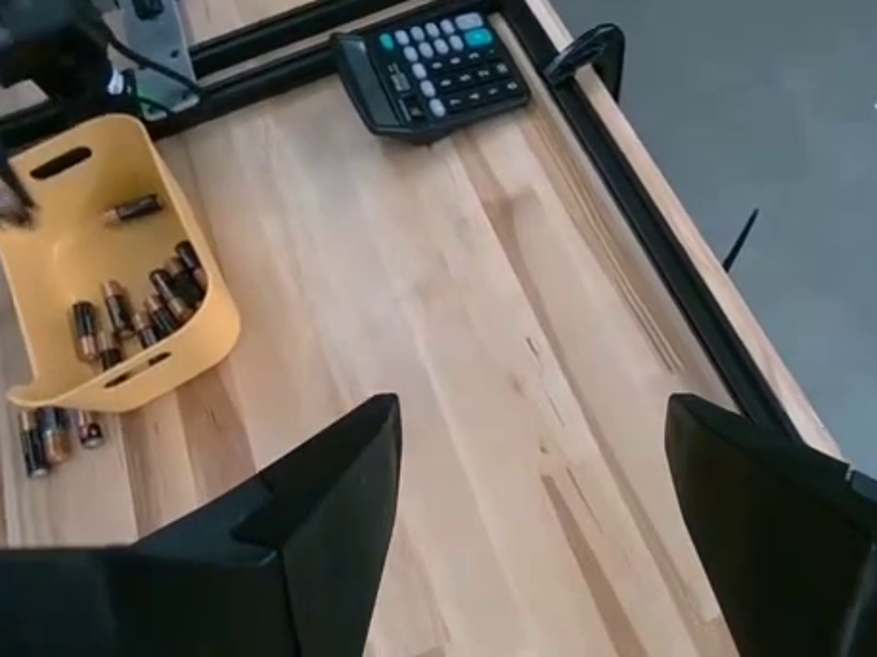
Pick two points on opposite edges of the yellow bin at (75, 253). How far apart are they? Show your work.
True size ~ 21.2 cm
Edge pixels: (28, 149), (147, 403)
Size in pixels = sqrt((147 - 28)**2 + (403 - 149)**2) = 280 px
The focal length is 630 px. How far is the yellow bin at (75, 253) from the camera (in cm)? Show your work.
Distance = focal length * true size / size in pixels = 630 * 21.2 / 280 = 47.7 cm
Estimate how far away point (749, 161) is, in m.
1.474
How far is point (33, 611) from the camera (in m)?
0.035
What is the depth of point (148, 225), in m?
0.512
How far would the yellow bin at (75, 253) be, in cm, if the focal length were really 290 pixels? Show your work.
Distance = focal length * true size / size in pixels = 290 * 21.2 / 280 = 22.0 cm
